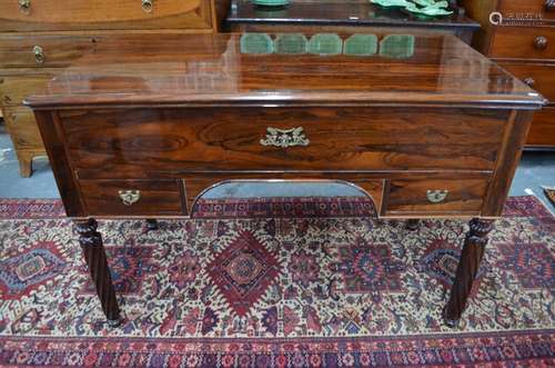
Depth to the ornate brass escutcheon at (284,137), please. Report lengths in m. Just the number.
1.43
Looking at this photo, would you say the mahogany sideboard at (283,131) is nearer to the camera than the turned wooden leg at (466,269)? Return a boolean.
True
Estimate the camera's range to the long drawer at (279,131). Report lengths in m. Just the number.
1.42
The polished wood tabletop is how far from the camera in m? Just the number.
1.49
which is nearer, pixel (473,165) or pixel (544,35)
pixel (473,165)
Give me the depth of pixel (455,101). Report lengths in m. Just the number.
1.35
What's the range from the camera to pixel (400,257) in m? Just the number.
2.08
